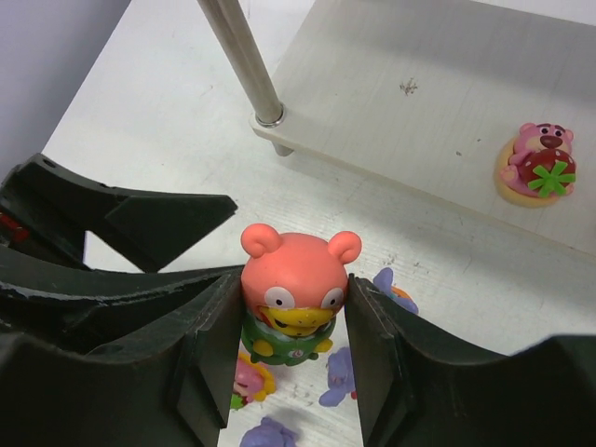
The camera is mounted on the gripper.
**Left of the end effector or right of it, where's the green flower near <551, 181>? Tell me briefly.**
Looks like right.

**Robot self-check: advance 43 mm in gripper direction; still short of the green flower near <551, 181>?**
yep

**Is the salmon toy near <294, 275> less than 10 mm from where the fingers end?**
nope

